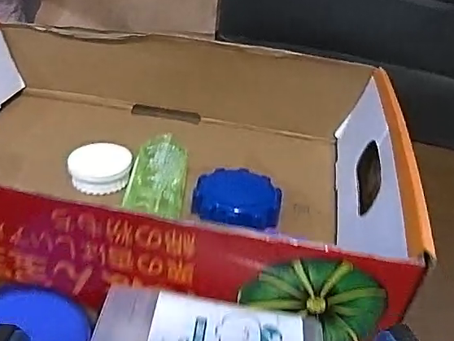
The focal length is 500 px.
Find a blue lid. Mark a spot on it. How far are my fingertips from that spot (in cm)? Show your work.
Where the fingertips would meet: at (207, 328), depth: about 12.9 cm
Blue lid: at (226, 195), depth: about 28.7 cm
Ahead = object depth - fingertip depth = 28.7 - 12.9 = 15.8 cm
Right of the fingertips: about 1.2 cm
Down from the fingertips: about -3.4 cm
Straight-line distance = sqrt(ahead^2 + right^2 + down^2) = sqrt(15.8^2 + 1.2^2 + (-3.4)^2) = 16.2 cm
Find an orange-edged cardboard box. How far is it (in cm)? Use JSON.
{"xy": [348, 255], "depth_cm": 17.2}
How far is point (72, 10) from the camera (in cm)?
48.0
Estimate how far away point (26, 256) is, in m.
0.21
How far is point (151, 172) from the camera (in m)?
0.28
